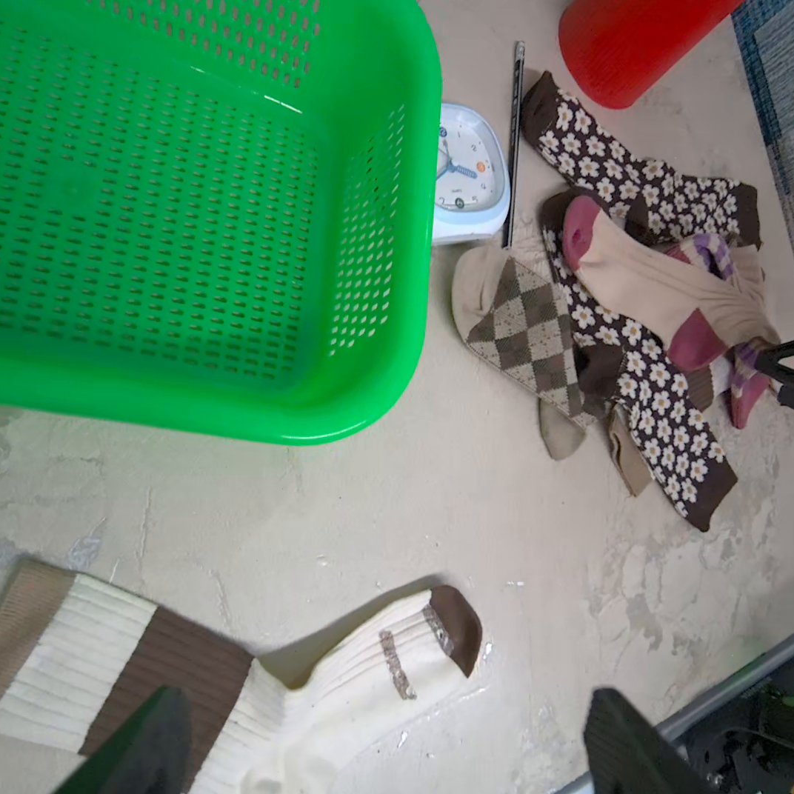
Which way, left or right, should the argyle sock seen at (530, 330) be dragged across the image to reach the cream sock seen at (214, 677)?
Left
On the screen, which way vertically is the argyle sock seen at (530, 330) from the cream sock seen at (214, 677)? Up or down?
Up
